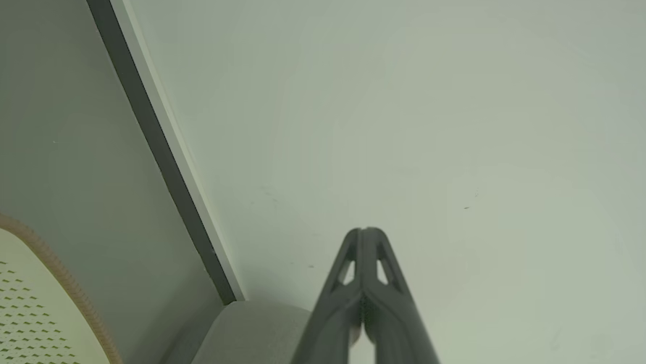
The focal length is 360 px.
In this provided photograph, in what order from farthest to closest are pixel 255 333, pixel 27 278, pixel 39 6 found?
pixel 255 333
pixel 39 6
pixel 27 278

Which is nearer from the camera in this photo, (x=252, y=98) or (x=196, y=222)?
(x=252, y=98)

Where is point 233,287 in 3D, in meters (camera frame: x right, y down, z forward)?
(-0.201, 0.239, 0.796)

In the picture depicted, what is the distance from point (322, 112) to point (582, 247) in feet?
1.58

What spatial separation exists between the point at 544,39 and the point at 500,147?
0.14 meters

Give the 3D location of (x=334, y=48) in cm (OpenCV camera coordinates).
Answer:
(2.0, -20.1, 55.8)

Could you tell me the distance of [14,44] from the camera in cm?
50.3

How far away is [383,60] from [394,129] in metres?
0.10

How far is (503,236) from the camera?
1.776 feet

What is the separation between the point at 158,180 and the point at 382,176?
451 mm

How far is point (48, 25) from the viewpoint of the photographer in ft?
1.81

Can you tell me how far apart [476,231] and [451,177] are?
105 millimetres

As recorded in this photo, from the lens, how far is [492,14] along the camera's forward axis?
0.44 meters

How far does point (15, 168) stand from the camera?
48.6cm

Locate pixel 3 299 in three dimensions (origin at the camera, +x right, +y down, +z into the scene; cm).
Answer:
(-31.8, 11.6, 35.5)

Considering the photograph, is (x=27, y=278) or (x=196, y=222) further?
(x=196, y=222)

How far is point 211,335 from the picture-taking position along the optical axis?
0.69m

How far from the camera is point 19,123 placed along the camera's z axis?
1.634ft

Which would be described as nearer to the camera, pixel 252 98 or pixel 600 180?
pixel 600 180

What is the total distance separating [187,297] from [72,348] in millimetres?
402

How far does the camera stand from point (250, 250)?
2.455 ft

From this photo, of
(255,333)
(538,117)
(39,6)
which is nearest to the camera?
(538,117)

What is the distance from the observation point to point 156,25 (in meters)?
0.58
